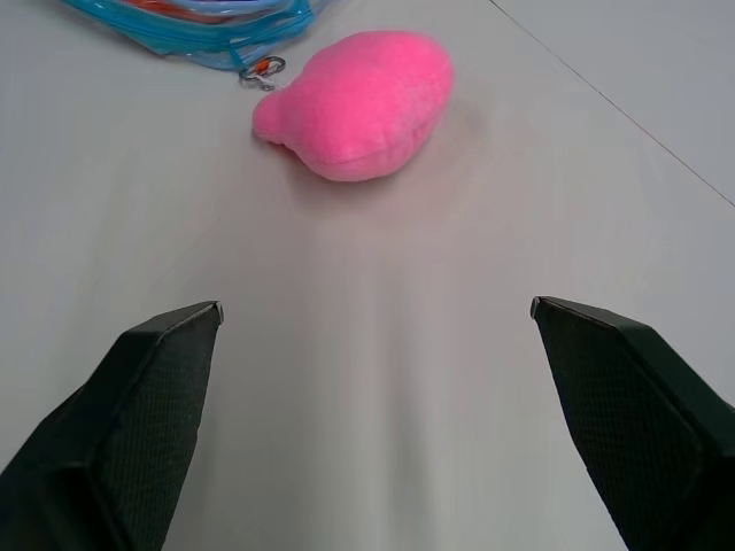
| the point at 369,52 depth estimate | 0.219 m |
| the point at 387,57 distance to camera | 0.215 m |
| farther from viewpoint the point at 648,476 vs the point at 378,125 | The point at 378,125 |
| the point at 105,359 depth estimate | 0.069 m |
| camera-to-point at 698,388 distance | 0.063 m |
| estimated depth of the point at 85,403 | 0.061 m |
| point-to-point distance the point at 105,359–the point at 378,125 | 0.166 m |
